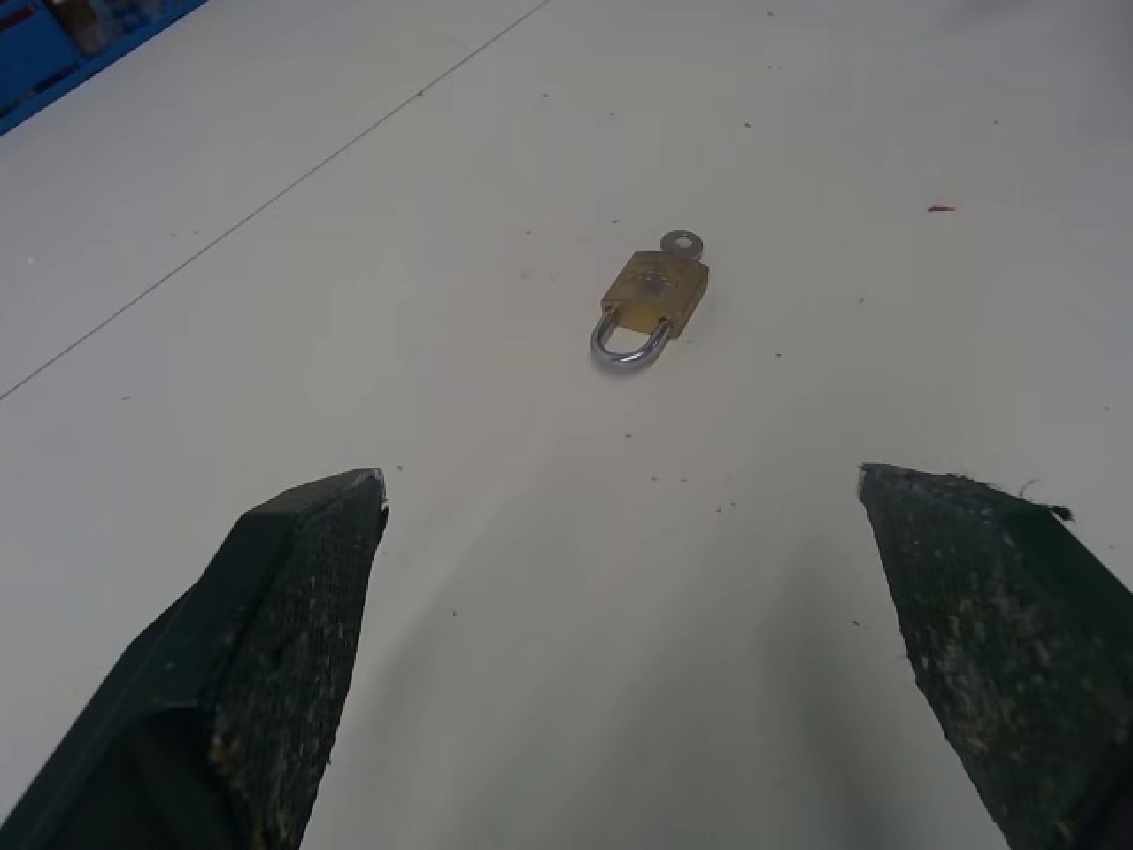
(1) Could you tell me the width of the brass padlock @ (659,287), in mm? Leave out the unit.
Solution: 23
